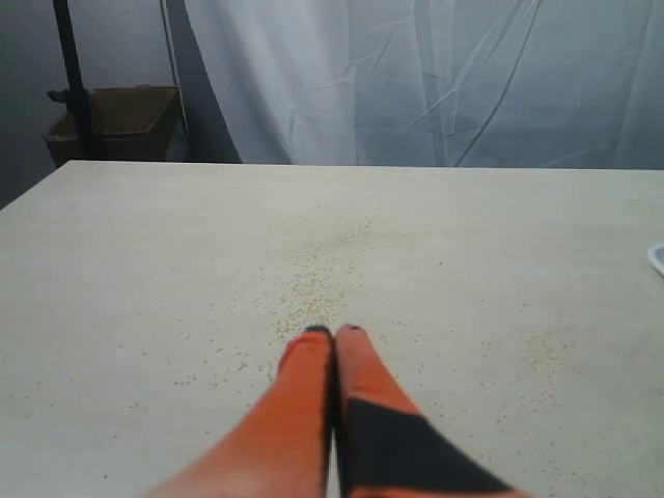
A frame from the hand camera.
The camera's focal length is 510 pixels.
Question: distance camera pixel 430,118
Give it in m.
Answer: Maybe 0.790 m.

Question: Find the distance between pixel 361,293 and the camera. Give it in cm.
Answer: 43.9 cm or so.

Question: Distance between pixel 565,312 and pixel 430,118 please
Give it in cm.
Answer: Approximately 44.6 cm.

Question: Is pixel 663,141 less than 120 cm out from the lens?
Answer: yes

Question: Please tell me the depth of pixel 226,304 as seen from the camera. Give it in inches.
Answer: Estimated at 16.9 in.

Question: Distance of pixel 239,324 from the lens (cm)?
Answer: 40.7 cm.

